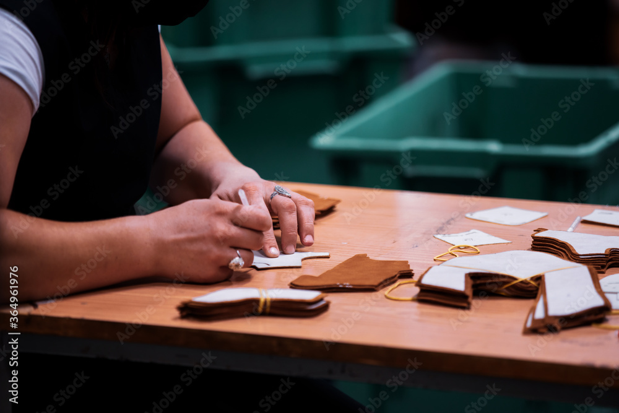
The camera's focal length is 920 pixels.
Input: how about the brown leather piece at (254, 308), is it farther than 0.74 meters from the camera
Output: yes
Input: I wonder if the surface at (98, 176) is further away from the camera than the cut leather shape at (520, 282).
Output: yes
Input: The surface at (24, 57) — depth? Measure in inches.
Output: approximately 36.1 inches
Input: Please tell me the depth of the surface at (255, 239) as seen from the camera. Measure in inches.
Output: approximately 39.5 inches
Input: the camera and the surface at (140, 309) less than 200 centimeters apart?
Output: yes
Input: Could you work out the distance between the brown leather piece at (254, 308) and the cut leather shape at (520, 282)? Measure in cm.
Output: approximately 28.0 centimeters
